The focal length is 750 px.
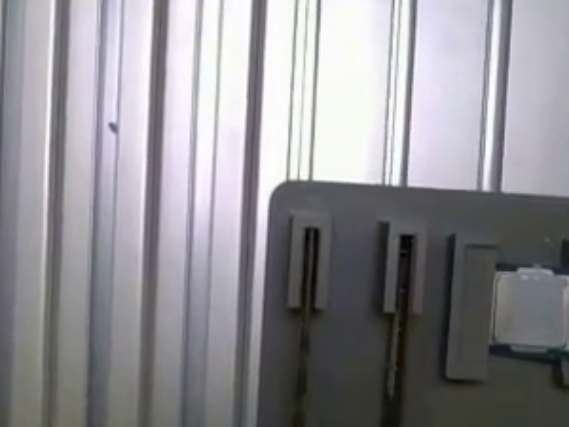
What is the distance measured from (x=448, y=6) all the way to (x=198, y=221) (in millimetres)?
134

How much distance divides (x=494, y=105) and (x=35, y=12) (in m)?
0.190

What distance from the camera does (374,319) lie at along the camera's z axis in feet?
0.979

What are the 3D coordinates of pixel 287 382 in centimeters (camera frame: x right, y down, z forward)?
(0.1, 6.8, 29.8)

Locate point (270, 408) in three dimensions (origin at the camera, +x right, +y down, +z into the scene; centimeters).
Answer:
(-0.6, 7.9, 29.8)

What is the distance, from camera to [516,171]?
31.1 cm

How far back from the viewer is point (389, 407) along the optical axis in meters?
0.297

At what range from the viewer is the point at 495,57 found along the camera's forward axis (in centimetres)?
31.4

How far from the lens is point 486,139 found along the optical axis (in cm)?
31.2

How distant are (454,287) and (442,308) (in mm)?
11

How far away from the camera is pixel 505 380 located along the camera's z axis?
300mm

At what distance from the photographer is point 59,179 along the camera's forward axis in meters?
0.309

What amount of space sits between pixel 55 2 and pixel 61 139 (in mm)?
55

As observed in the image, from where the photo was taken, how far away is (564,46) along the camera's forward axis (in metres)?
0.314
